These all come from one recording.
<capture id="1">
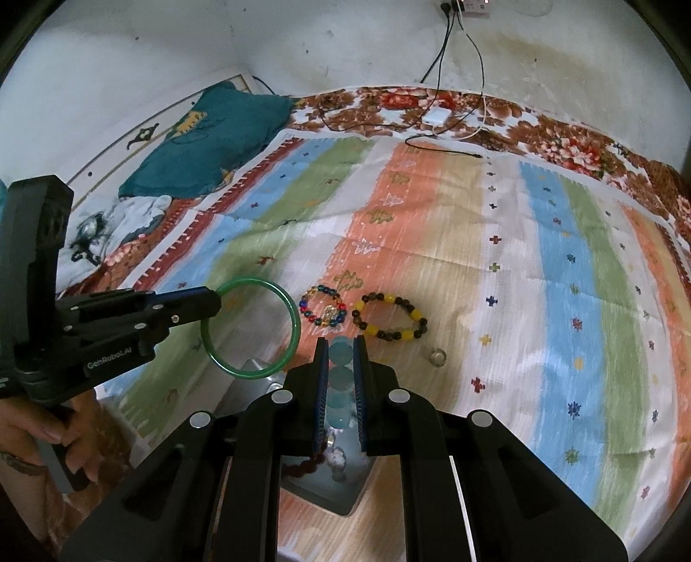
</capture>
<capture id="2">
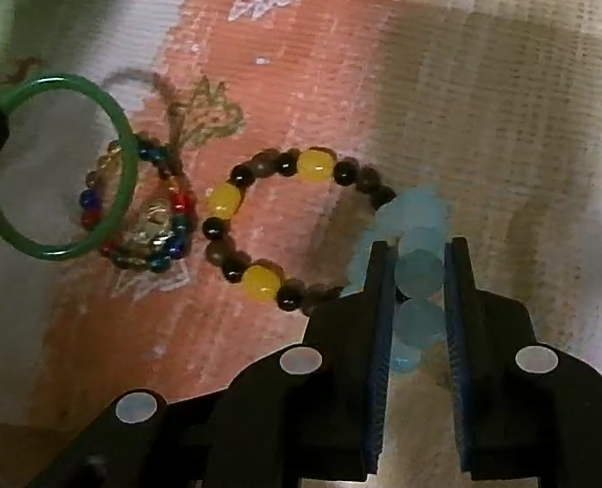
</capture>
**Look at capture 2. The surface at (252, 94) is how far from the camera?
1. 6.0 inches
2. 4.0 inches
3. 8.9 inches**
3. 8.9 inches

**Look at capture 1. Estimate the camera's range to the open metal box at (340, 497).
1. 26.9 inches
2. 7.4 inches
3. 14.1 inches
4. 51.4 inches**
2. 7.4 inches

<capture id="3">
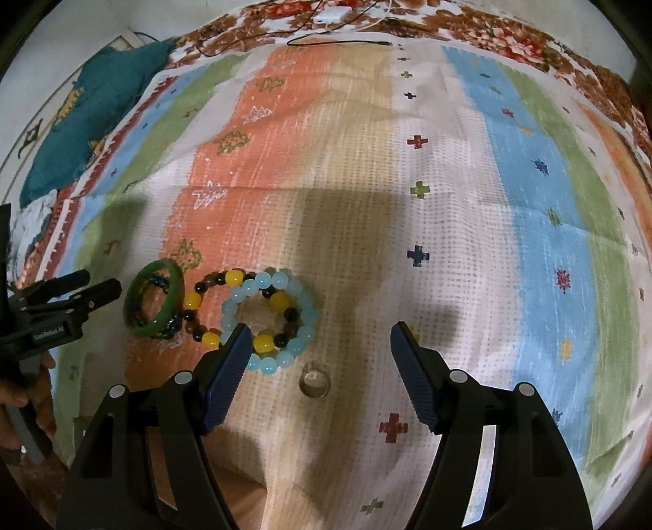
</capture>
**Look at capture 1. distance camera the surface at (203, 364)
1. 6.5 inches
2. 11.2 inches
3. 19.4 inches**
2. 11.2 inches

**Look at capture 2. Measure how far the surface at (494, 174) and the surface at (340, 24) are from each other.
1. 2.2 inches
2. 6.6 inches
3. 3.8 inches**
3. 3.8 inches

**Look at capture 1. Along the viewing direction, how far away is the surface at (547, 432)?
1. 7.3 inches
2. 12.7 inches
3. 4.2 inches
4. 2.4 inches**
1. 7.3 inches

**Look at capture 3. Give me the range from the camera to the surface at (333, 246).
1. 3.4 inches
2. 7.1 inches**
2. 7.1 inches

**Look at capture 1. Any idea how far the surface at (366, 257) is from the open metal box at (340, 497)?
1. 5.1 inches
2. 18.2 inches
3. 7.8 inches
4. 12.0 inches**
4. 12.0 inches

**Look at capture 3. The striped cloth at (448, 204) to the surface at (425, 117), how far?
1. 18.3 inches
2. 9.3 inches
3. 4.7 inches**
3. 4.7 inches

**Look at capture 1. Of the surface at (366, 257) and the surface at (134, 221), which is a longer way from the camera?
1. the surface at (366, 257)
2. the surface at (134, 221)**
2. the surface at (134, 221)

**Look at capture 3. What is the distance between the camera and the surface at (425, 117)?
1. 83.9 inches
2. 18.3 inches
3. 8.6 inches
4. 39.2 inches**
3. 8.6 inches

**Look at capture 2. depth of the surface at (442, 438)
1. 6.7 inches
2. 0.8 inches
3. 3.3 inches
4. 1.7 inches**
1. 6.7 inches

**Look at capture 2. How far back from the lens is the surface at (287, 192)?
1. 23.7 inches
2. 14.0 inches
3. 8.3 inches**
3. 8.3 inches

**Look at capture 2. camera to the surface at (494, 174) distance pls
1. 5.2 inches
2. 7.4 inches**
2. 7.4 inches

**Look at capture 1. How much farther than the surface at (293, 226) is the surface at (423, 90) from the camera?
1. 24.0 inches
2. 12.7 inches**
2. 12.7 inches

